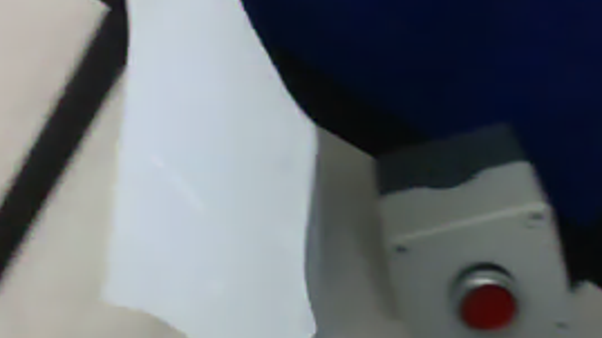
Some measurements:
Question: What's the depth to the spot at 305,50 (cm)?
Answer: Approximately 48.1 centimetres.

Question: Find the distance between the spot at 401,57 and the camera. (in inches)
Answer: Approximately 19.0 inches.

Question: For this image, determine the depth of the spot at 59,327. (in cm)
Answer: Depth: 55.9 centimetres.

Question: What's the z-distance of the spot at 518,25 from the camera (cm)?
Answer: That's 47.6 centimetres.

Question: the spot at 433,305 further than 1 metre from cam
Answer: no

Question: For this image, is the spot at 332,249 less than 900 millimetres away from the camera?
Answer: yes

